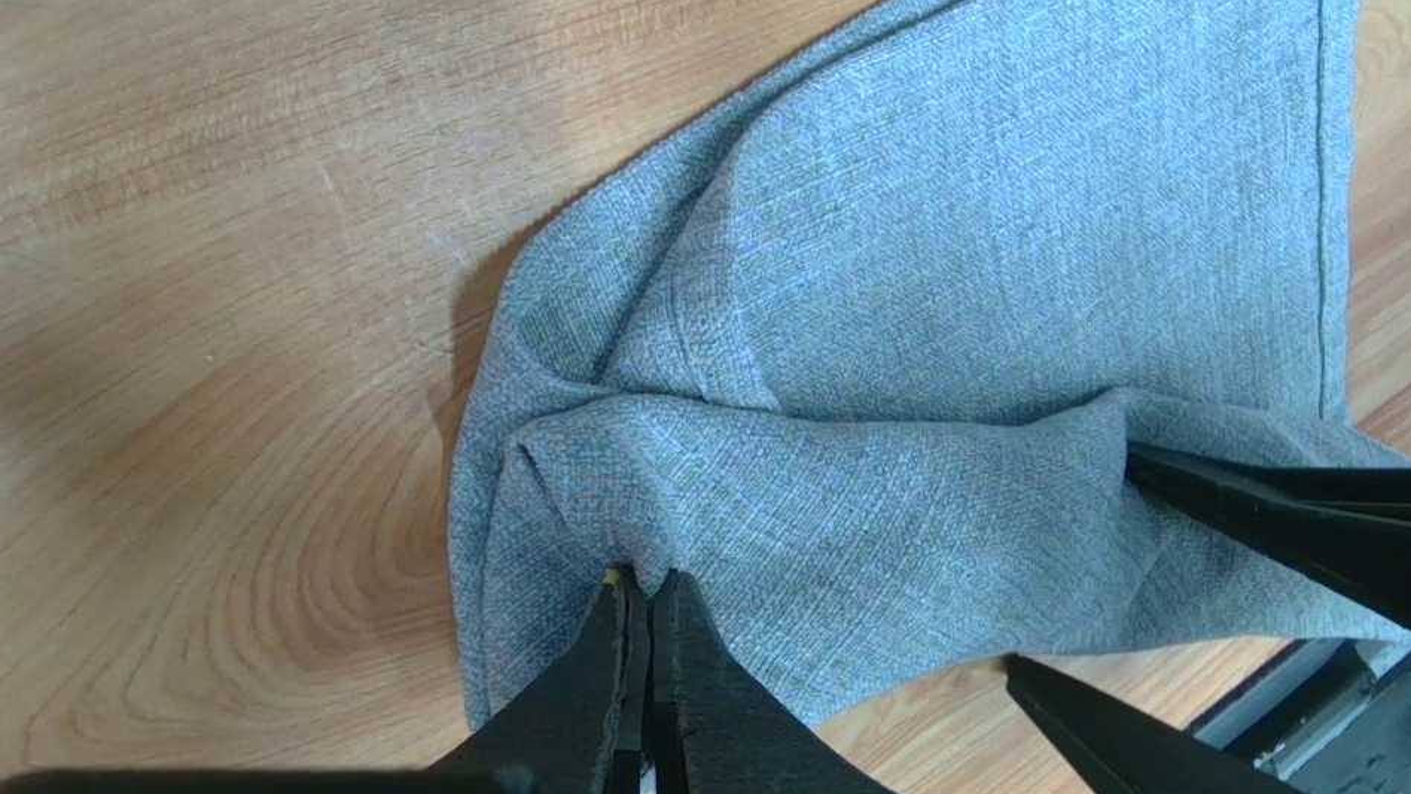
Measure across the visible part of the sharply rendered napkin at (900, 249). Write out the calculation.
True size ≈ 11.4 cm
Opposite edges: (873, 8), (948, 667)
Apparent size = √((948 - 873)² + (667 - 8)²) = 663 px
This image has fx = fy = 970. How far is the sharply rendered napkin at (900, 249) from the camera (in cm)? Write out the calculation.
Depth = focal length × true size / apparent size = 970 × 11.4 / 663 = 16.7 cm
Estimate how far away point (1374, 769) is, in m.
0.36
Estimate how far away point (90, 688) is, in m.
0.13
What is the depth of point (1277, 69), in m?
0.21
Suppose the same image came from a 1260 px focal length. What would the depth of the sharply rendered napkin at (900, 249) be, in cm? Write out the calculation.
Depth = focal length × true size / apparent size = 1260 × 11.4 / 663 = 21.7 cm
